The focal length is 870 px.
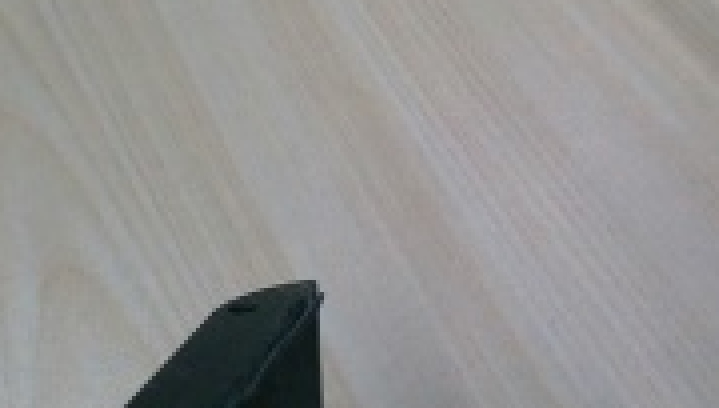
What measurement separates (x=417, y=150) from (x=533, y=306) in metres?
0.042

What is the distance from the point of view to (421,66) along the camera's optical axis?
0.186m

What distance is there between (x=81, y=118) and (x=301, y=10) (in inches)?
2.04

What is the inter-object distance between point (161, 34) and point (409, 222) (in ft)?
0.252

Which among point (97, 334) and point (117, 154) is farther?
point (117, 154)

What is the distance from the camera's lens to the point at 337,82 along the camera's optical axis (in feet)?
0.614

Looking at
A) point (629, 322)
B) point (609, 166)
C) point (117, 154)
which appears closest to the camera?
point (629, 322)

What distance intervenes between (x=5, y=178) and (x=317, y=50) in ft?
0.220

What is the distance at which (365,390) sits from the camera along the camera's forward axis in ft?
0.476

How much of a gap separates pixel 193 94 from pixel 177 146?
0.045 ft

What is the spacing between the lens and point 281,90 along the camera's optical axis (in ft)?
0.618

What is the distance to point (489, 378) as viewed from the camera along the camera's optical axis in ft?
0.468

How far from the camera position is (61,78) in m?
0.200

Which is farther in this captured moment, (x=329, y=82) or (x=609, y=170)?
(x=329, y=82)

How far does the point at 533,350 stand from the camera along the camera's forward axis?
144 millimetres

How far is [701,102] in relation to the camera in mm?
170

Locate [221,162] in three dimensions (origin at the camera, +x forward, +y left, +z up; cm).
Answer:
(17.9, 2.6, 0.8)

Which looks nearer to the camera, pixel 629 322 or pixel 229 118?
pixel 629 322

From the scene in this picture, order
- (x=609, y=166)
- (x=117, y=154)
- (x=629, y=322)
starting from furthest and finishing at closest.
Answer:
(x=117, y=154) > (x=609, y=166) > (x=629, y=322)

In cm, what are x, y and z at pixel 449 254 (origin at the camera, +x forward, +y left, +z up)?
(15.8, -1.7, -0.9)

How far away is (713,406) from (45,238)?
0.412 ft

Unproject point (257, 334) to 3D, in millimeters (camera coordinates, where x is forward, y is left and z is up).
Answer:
(85, 9, -13)

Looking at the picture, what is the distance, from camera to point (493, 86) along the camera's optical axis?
180mm
